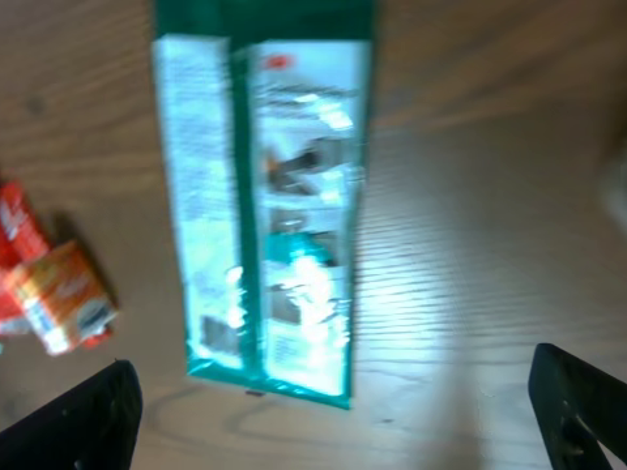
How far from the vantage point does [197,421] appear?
401mm

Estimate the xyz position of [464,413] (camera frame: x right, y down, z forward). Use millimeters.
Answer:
(110, 130, 305)

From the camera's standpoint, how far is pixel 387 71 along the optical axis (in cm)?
23.2

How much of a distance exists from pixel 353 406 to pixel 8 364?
1.254ft

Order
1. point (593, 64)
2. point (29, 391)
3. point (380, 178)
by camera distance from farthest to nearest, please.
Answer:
1. point (29, 391)
2. point (380, 178)
3. point (593, 64)

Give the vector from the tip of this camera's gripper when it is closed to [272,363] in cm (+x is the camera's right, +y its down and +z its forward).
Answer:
(-3.3, 6.3, 22.7)

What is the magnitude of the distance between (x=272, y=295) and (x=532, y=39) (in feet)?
0.70

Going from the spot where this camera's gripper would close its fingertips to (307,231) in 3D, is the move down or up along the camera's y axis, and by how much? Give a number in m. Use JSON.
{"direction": "up", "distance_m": 0.036}

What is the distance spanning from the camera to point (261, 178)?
0.26 meters

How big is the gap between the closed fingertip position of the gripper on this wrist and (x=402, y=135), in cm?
18.1

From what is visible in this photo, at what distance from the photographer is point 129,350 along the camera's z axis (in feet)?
1.28

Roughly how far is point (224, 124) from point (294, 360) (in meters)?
0.17

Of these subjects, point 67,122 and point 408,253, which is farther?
point 67,122

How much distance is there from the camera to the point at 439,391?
0.30 metres

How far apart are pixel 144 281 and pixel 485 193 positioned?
10.56 inches

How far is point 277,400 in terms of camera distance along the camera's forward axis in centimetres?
35.8

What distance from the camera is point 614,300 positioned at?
242 millimetres

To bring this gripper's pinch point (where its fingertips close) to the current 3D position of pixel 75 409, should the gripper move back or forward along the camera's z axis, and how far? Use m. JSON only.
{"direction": "back", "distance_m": 0.024}

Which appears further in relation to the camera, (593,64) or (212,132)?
(212,132)

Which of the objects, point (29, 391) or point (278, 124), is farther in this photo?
point (29, 391)

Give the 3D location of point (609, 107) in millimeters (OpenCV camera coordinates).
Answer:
(148, -64, 207)

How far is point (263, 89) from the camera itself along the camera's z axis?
24.5 centimetres

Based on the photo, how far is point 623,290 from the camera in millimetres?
238

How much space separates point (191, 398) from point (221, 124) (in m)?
0.26

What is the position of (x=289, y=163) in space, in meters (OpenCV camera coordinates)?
(-0.014, -0.042, 0.251)

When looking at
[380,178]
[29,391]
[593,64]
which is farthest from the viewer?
[29,391]

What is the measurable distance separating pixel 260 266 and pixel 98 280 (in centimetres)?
16.3
